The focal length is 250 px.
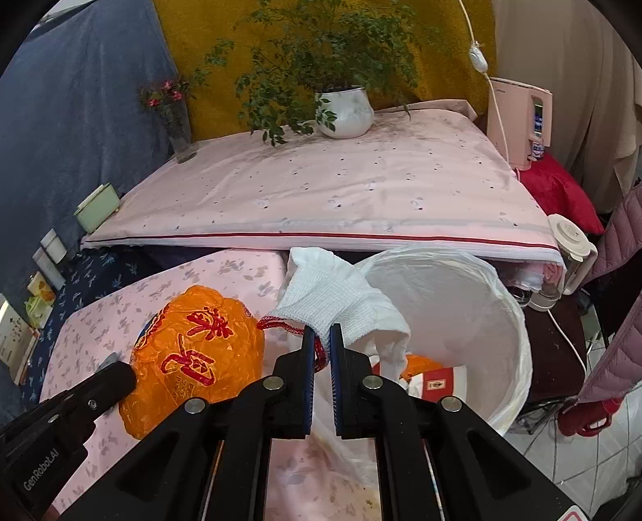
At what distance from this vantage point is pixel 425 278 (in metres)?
0.314

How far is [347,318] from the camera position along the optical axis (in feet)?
0.432

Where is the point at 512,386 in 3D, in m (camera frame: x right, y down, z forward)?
(0.176, 0.113, 0.162)

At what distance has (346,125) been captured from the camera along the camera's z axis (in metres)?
0.592

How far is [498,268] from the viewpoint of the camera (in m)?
0.328

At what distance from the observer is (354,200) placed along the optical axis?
38.6cm

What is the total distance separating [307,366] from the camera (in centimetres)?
8.7

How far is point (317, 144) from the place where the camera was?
642 millimetres

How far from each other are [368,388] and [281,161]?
1.979ft

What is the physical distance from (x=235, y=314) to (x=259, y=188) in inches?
14.86

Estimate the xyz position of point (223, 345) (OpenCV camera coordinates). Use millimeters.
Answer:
(-64, 55, 152)

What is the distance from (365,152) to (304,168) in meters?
0.145

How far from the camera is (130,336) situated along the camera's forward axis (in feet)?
1.048

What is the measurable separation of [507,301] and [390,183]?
0.889ft

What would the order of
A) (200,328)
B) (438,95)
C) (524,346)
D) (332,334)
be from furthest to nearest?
(438,95)
(524,346)
(200,328)
(332,334)

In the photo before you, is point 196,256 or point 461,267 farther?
point 196,256

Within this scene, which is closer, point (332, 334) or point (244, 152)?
point (332, 334)

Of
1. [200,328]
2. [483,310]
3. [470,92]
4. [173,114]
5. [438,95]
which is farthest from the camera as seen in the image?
[173,114]

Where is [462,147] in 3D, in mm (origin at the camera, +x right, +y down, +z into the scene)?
(333, -271, 493)

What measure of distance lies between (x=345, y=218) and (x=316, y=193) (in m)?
0.102

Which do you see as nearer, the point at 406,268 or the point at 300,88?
the point at 406,268

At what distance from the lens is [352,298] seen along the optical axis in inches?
5.53

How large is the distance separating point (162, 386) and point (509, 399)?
26.7 centimetres
